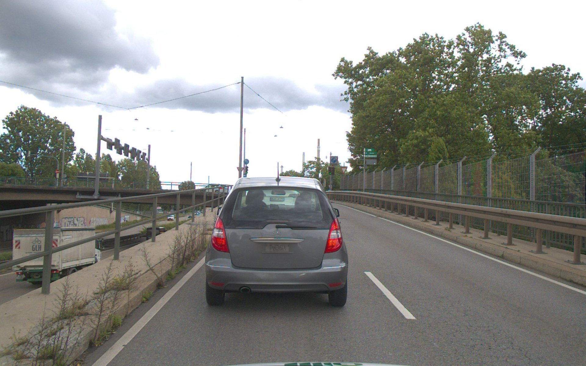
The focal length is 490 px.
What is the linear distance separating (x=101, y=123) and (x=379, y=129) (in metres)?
32.6

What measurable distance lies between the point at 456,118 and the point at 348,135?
42.1 feet

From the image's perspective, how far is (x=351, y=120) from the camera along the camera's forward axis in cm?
3595

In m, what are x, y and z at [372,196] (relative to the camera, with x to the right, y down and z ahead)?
(4.24, 0.90, 27.91)

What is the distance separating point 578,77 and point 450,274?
59235 mm

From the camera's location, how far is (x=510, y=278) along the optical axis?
8.19 metres

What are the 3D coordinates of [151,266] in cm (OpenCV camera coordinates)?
(-235, 132, 793)

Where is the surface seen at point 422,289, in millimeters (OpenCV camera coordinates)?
(1839, 1541, 7287)

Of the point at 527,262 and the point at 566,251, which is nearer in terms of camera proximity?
the point at 527,262

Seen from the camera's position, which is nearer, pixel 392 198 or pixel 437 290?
pixel 437 290

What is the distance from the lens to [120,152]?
209 ft

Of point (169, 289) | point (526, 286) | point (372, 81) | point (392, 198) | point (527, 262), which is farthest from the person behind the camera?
point (372, 81)

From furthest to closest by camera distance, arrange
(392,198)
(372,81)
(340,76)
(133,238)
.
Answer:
(133,238), (340,76), (372,81), (392,198)

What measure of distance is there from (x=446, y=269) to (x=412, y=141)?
2350 cm

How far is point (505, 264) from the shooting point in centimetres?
960

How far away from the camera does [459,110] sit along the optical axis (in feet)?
115

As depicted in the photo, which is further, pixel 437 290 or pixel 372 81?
pixel 372 81

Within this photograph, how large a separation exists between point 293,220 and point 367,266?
342 centimetres

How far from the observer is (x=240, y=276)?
5.62 meters

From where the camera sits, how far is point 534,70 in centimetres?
5988

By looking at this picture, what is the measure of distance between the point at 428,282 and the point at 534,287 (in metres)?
1.58

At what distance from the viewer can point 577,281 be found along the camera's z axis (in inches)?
314

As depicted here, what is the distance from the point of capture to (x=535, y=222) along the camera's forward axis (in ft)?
34.1
